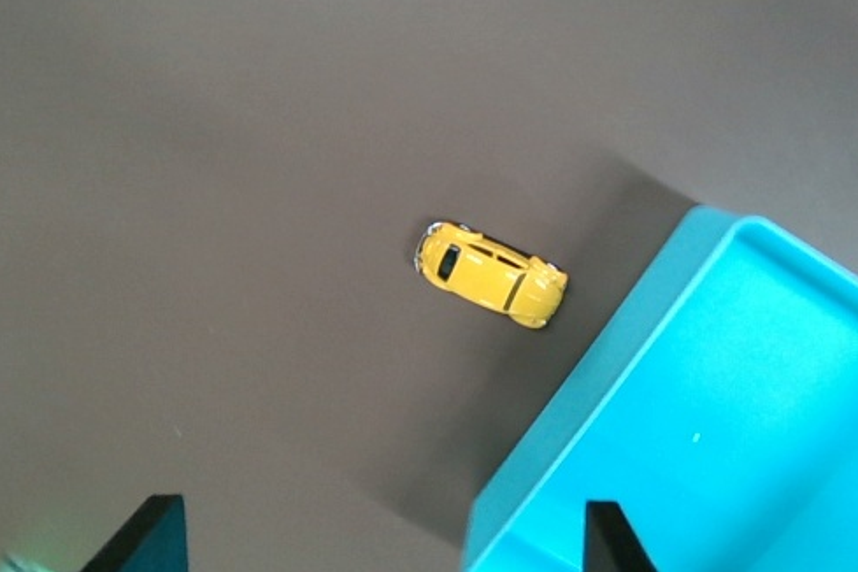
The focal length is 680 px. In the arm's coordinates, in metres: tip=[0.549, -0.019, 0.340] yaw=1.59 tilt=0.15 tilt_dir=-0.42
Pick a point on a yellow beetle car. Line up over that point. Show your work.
Yellow beetle car: pixel (464, 264)
Going straight down, the gripper lands at: (444, 240)
Offset right in the image: about 0.014 m
Offset up in the image: about -0.014 m
Image right, in the arm's axes = (cos(yaw), sin(yaw)) = (cos(1.59), sin(1.59)) = (-0.019, 1.000)
Image up, in the arm's axes = (-sin(yaw), cos(yaw)) = (-1.000, -0.019)
Move = offset right * image right + offset up * image up = 0.014 * (-0.019, 1.000) + (-0.014) * (-1.000, -0.019) = (0.014, 0.014) m
Goal = tip + move = (0.549, -0.019) + (0.014, 0.014) = (0.563, -0.005) m
Length of the move = sqrt(0.014^2 + 0.014^2) = 0.01980 m
Already lined up (within 0.02 m)? 0.01980 < 0.02, so yes
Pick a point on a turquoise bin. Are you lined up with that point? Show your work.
Turquoise bin: pixel (785, 430)
Going straight down, the gripper lands at: (444, 240)
Offset right in the image: about 0.257 m
Offset up in the image: about -0.150 m
Image right, in the arm's axes = (cos(yaw), sin(yaw)) = (cos(1.59), sin(1.59)) = (-0.019, 1.000)
Image up, in the arm's axes = (-sin(yaw), cos(yaw)) = (-1.000, -0.019)
Move = offset right * image right + offset up * image up = 0.257 * (-0.019, 1.000) + (-0.150) * (-1.000, -0.019) = (0.145, 0.260) m
Goal = tip + move = (0.549, -0.019) + (0.145, 0.260) = (0.694, 0.241) m
Length of the move = sqrt(0.145^2 + 0.260^2) = 0.298 m
Lined up (within 0.02 m)? 0.298 >= 0.02, so no
